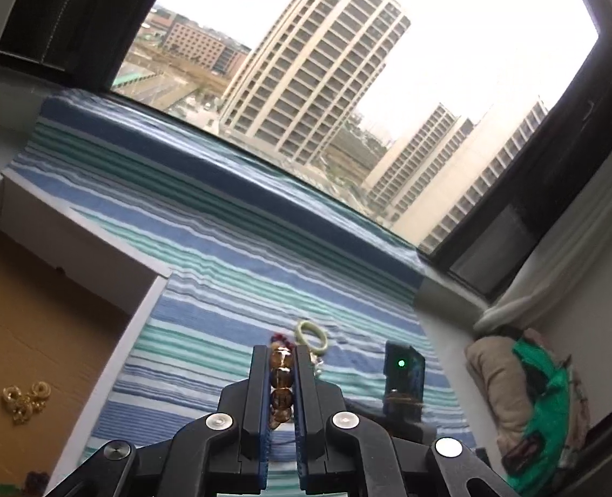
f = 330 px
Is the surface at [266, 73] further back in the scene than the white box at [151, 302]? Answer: Yes.
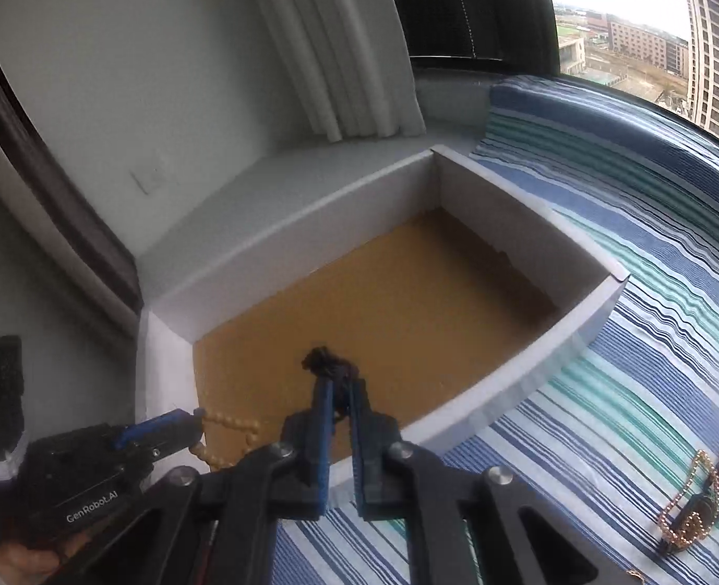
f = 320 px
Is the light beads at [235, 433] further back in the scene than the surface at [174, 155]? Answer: No.
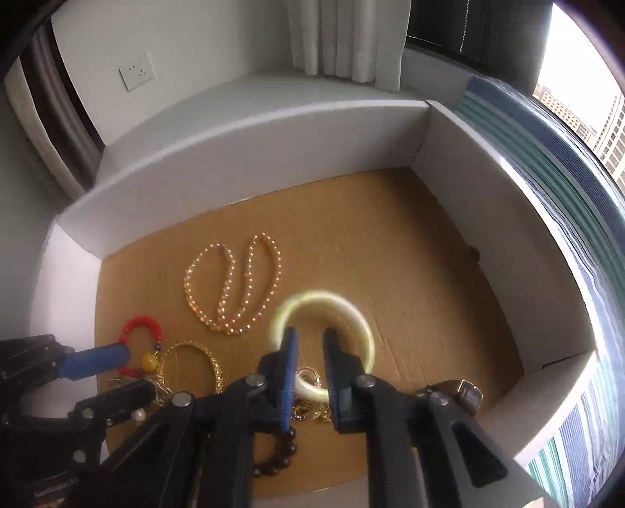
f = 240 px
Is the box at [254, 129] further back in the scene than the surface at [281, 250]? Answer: No.
